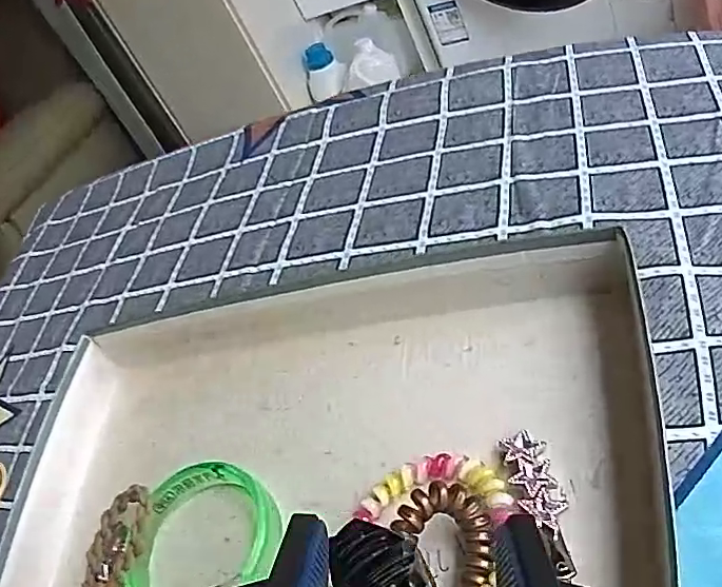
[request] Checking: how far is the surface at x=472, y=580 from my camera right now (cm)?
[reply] 19.9
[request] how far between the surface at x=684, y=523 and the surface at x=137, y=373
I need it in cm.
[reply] 29.2
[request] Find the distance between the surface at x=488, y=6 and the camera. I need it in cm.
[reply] 131.8
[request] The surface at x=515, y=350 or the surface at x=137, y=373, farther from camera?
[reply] surface at x=137, y=373
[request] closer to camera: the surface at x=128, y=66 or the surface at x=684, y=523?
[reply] surface at x=684, y=523
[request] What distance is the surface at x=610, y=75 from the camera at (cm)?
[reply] 37.1
